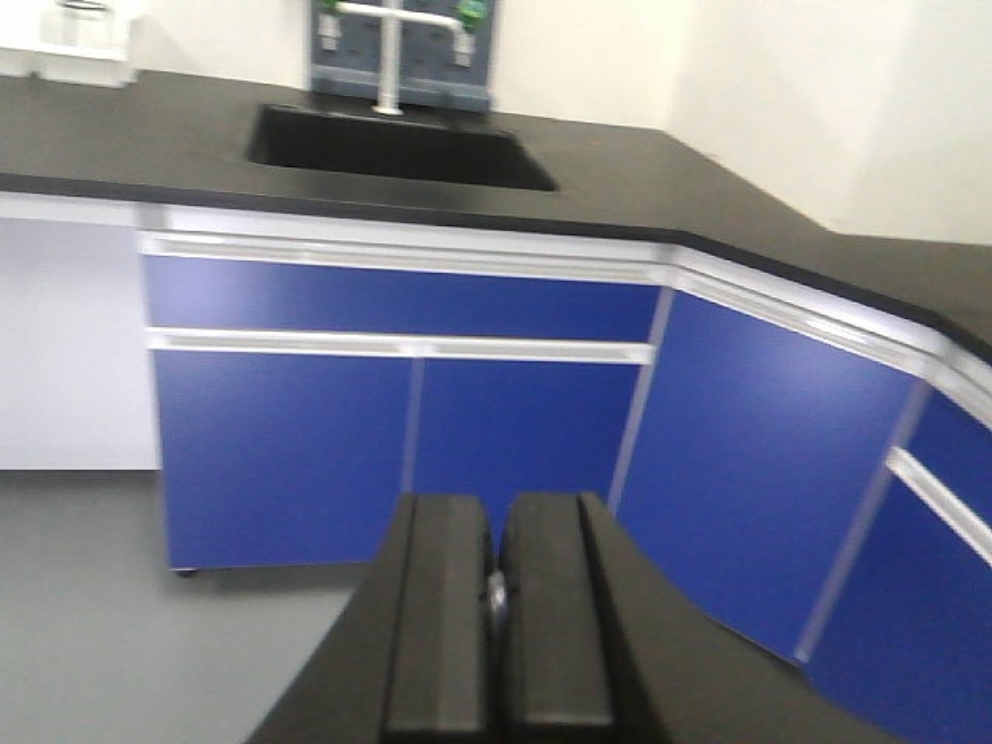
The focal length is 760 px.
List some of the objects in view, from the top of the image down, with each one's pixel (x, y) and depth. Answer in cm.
1. metal faucet: [462, 30], 140.8 cm
2. black sink: [285, 137], 151.0 cm
3. blue kitchen cabinet: [183, 292], 108.6 cm
4. blue kitchen cabinet: [495, 431], 129.2 cm
5. blue kitchen cabinet: [952, 444], 100.6 cm
6. blue kitchen cabinet: [758, 447], 122.0 cm
7. blue kitchen cabinet: [268, 459], 123.2 cm
8. blue kitchen cabinet: [905, 647], 107.3 cm

